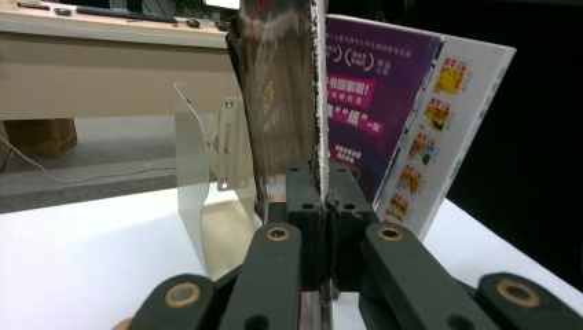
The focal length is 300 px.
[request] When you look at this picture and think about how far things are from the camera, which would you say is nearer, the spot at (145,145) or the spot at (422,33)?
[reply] the spot at (422,33)
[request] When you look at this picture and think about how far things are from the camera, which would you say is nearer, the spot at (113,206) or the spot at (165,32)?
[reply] the spot at (113,206)
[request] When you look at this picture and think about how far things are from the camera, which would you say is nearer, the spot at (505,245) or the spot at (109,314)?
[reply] the spot at (109,314)
